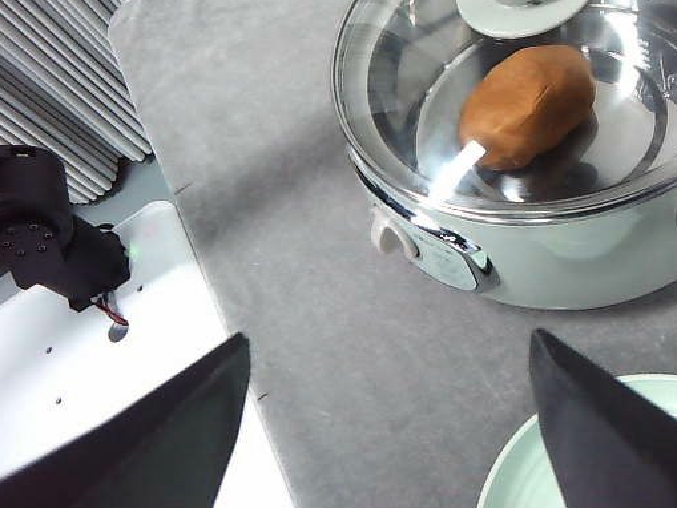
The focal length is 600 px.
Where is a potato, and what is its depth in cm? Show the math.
Pixel: (538, 95)
Edges: (480, 143), (584, 58)
Size in the image = sqrt((584 - 480)^2 + (143 - 58)^2) = 134 px
True size ≈ 8.2 cm
Depth = focal length * true size / size in the image = 600 * 8.2 / 134 = 36.7 cm
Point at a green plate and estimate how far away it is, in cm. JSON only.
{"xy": [519, 495], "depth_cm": 33.3}
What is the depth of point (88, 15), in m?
1.380
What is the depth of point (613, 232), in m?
0.281
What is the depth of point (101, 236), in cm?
50.5
